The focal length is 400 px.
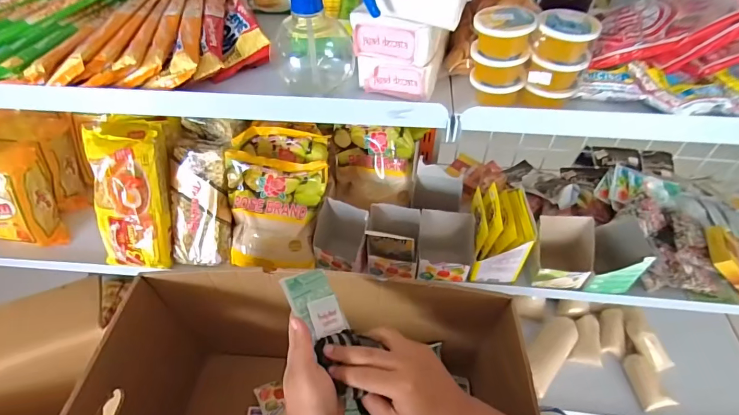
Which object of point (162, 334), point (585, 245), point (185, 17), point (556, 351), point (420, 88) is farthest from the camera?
point (556, 351)

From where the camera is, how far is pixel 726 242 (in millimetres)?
649

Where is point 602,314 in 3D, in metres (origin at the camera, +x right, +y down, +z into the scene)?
(0.625, 0.288, 1.072)

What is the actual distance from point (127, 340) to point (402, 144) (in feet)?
1.635

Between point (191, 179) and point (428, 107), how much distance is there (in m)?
0.442

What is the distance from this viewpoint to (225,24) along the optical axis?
0.518 metres

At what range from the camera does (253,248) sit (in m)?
0.672

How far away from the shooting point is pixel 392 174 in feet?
2.359

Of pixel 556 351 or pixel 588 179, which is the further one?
pixel 556 351

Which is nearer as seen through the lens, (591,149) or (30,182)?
(30,182)

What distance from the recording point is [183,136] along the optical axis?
2.288 ft

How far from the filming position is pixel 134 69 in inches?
17.23

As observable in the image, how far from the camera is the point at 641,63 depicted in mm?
434

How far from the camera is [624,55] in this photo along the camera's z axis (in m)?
0.412

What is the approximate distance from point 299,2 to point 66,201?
2.228 feet

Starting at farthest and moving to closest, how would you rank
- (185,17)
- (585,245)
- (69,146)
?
(69,146), (585,245), (185,17)

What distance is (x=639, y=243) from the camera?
648mm

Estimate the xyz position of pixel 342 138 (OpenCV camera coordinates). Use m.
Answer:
(-0.050, -0.126, 0.733)

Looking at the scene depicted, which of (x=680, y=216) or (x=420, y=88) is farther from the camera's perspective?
(x=680, y=216)

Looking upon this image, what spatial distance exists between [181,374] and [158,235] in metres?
0.224

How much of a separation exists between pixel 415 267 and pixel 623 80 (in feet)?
1.261

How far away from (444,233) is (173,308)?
435 millimetres

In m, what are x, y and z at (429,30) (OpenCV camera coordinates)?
(0.059, -0.176, 0.397)
